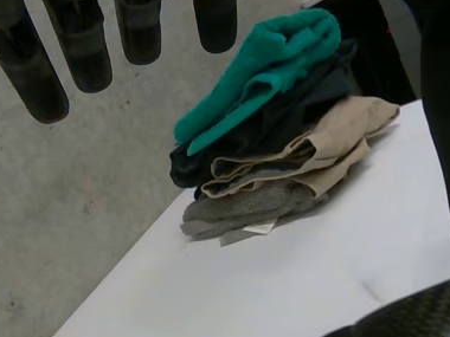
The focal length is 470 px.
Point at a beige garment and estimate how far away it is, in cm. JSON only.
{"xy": [336, 142], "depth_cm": 53.1}
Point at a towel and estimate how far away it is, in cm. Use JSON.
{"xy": [278, 53], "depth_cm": 50.2}
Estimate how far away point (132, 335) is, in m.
0.557
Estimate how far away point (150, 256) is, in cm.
75.6
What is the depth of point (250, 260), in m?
0.548
